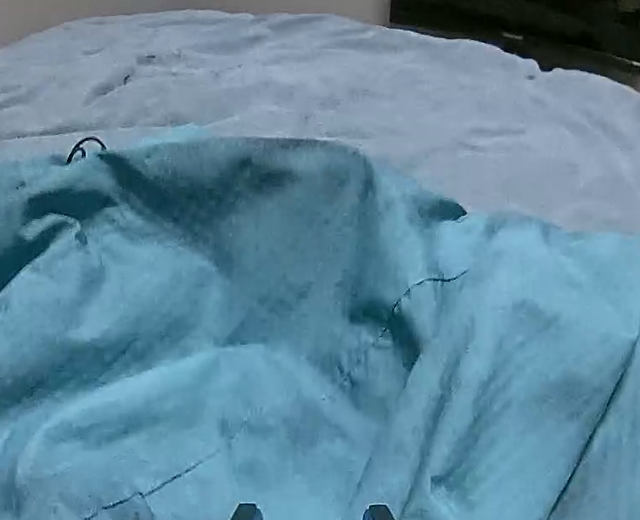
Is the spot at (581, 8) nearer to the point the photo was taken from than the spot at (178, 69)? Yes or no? No
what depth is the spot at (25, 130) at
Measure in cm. 57.7 cm
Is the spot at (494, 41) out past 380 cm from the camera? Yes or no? No
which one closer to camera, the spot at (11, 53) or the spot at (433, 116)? The spot at (433, 116)
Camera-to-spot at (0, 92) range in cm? 70.6 cm
